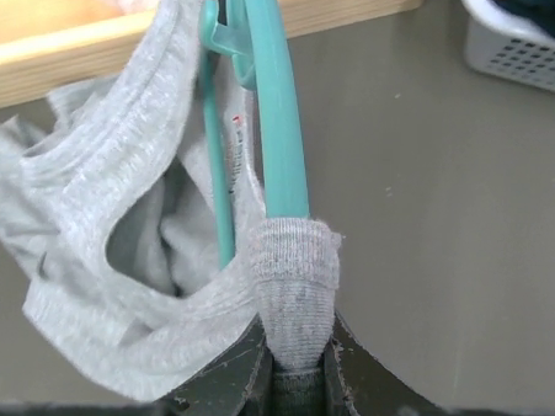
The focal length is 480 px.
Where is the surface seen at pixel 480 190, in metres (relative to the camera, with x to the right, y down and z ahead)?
(0.165, -0.015, 0.383)

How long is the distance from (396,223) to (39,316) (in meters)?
0.271

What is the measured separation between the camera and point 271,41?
0.129 metres

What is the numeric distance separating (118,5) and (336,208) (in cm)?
22.5

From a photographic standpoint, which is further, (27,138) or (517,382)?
(27,138)

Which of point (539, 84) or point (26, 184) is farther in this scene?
point (539, 84)

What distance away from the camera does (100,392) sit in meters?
0.344

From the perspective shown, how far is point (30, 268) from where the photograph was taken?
356 mm

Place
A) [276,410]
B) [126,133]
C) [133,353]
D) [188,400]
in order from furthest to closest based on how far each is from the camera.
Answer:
1. [133,353]
2. [126,133]
3. [276,410]
4. [188,400]

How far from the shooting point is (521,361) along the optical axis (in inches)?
13.54

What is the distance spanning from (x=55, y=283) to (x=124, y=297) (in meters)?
0.059

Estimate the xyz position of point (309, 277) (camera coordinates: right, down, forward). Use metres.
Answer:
(0.007, 0.015, 0.103)

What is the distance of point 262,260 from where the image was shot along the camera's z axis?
0.105 metres

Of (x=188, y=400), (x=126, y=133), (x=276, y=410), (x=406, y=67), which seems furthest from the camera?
(x=406, y=67)

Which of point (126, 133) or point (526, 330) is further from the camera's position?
point (526, 330)

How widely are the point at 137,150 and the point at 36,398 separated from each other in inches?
8.05

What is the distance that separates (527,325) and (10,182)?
400mm

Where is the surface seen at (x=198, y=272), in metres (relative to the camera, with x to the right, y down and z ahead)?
(-0.052, 0.044, 0.326)

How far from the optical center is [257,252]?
107 millimetres

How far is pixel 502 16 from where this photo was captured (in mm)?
308

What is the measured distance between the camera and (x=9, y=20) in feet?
1.399

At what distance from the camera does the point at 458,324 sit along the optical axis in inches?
13.90

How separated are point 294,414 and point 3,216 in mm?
330
